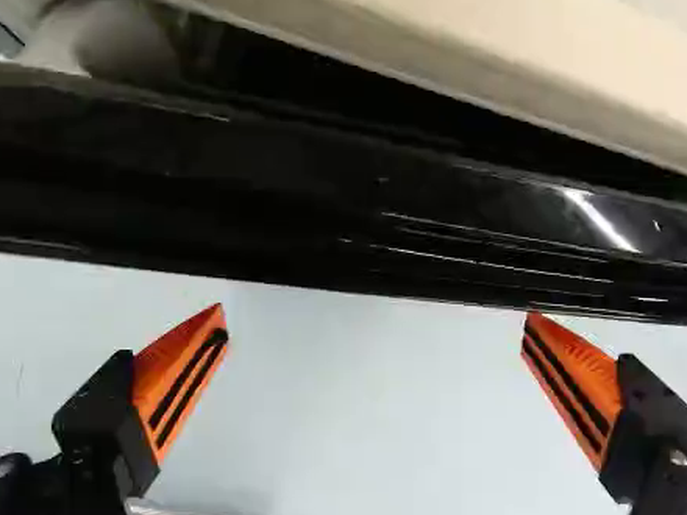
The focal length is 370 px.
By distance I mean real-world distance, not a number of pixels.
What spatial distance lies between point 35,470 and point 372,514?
94.9cm

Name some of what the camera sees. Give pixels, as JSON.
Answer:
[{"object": "black fridge door", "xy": [331, 198]}]

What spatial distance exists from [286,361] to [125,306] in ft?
1.142

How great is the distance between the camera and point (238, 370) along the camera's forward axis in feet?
2.781

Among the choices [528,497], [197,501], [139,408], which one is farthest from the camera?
[528,497]

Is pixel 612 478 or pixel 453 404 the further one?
pixel 453 404

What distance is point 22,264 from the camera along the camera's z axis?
792 millimetres

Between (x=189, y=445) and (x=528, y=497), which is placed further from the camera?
(x=528, y=497)

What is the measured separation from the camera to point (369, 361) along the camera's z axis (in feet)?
2.945

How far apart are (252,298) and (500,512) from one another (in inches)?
32.21

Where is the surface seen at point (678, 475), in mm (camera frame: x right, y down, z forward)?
(90, 59, 94)

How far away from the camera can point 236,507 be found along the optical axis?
0.833 metres

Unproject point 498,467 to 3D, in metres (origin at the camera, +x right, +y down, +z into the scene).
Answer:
(0.397, 0.533, 0.943)

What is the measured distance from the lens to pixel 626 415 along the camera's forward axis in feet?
0.355

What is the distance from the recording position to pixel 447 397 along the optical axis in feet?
3.039

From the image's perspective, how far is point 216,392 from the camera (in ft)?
2.752

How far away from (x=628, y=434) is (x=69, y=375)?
3.093 feet

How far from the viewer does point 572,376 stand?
0.438 feet
